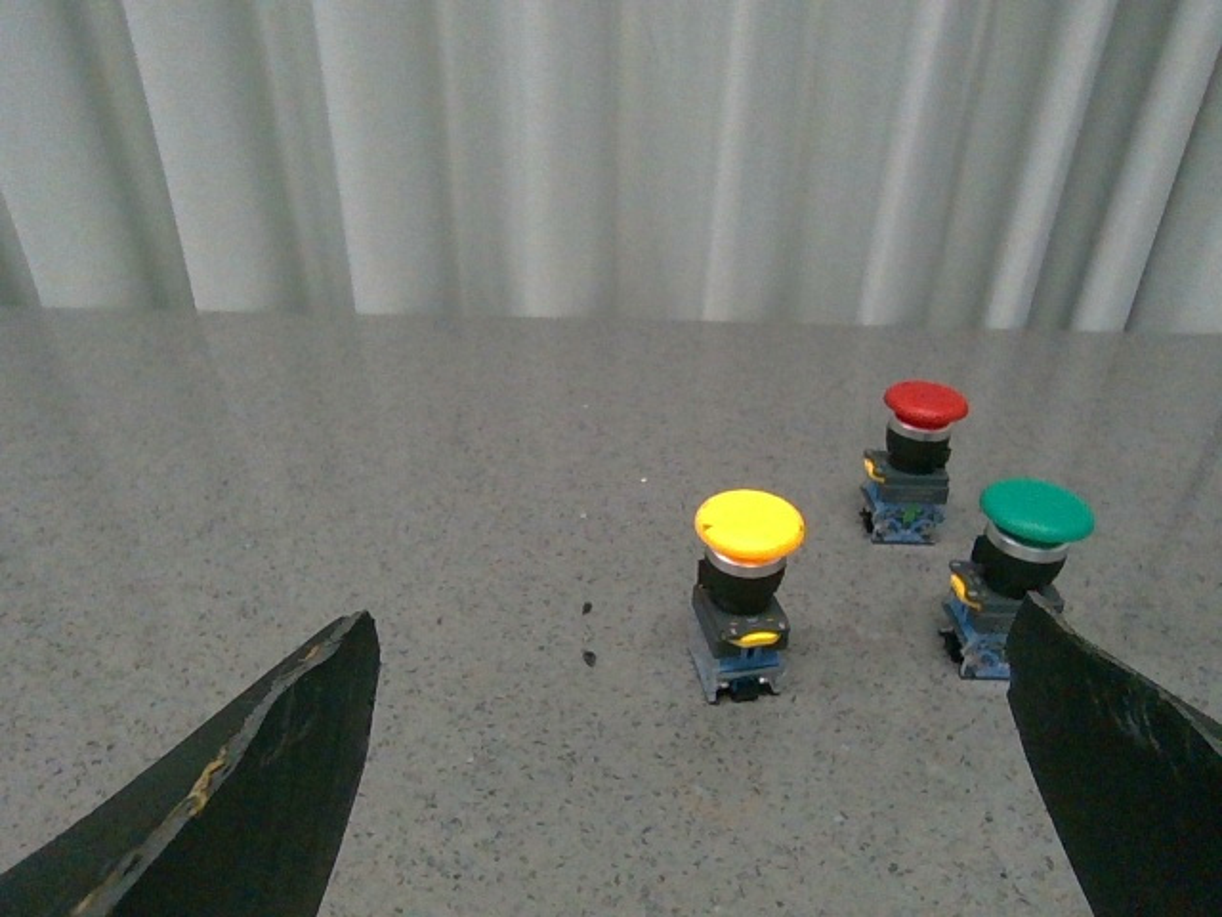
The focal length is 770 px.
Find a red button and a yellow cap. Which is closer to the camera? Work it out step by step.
Red button: pixel (927, 405), depth ~ 35.6 cm
Yellow cap: pixel (753, 526), depth ~ 26.8 cm
Comparison: 26.8 < 35.6
Closer: yellow cap
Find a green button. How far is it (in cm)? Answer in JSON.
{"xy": [1033, 511], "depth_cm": 27.5}
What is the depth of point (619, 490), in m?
0.431
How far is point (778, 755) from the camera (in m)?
0.271
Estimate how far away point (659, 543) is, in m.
0.385
